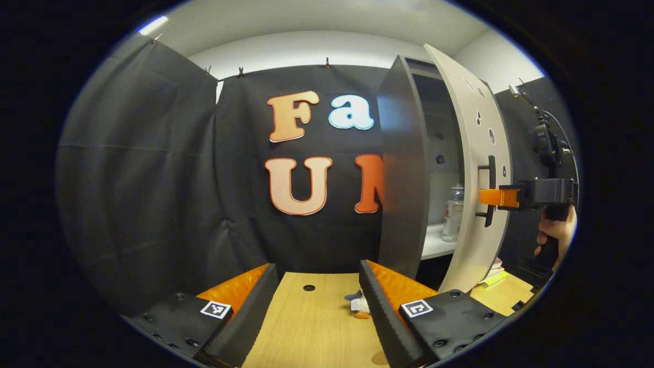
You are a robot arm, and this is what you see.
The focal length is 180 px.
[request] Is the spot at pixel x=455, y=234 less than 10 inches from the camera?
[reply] no
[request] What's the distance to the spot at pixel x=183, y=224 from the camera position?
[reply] 21.5 inches
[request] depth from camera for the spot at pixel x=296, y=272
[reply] 34.2 inches
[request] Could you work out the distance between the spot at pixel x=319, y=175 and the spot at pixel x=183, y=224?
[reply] 27.0 inches
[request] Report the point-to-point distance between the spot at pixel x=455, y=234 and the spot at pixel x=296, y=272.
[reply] 32.3 inches
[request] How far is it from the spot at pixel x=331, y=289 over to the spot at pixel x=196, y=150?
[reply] 39.4 inches
